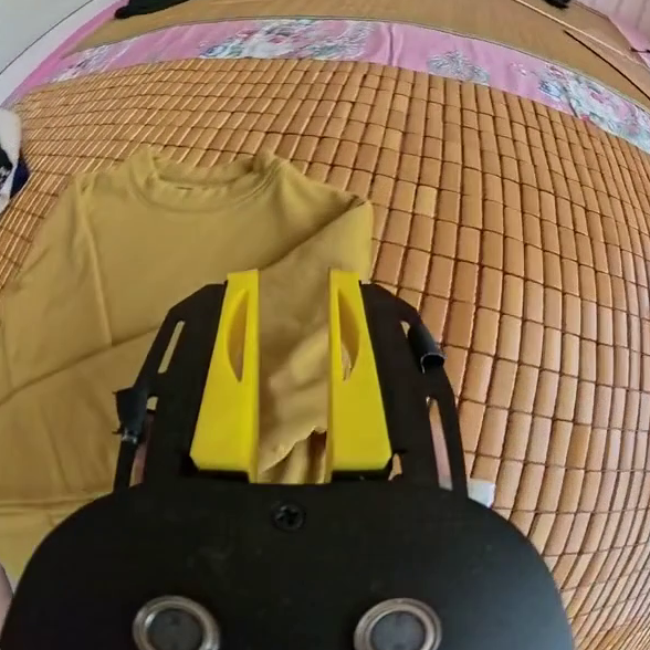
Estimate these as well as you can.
What's the camera's distance to the spot at pixel x=242, y=4, in centimetres? Round it.
51 cm
Is the spot at pixel x=54, y=171 or is the spot at pixel x=521, y=286 the farther one from the camera?
the spot at pixel x=54, y=171
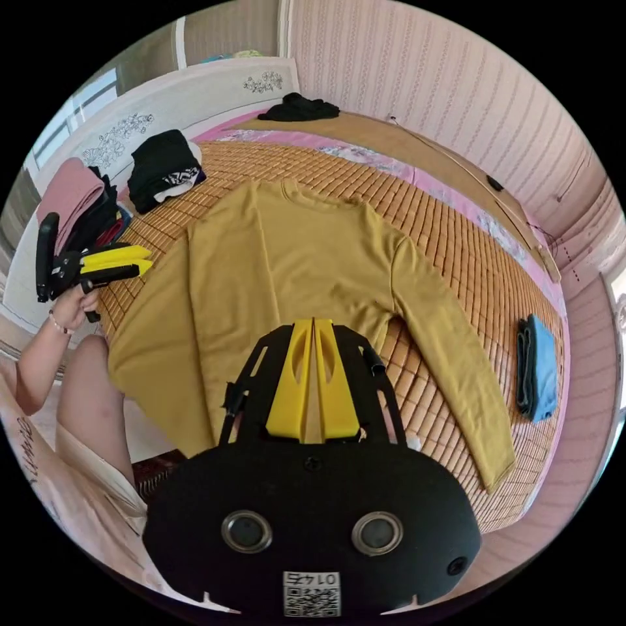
What's the camera's distance to the spot at pixel x=355, y=211, in centimetres? Round it.
37 cm
Is the spot at pixel x=373, y=211 or is the spot at pixel x=256, y=306 the farther one from the camera?
the spot at pixel x=373, y=211
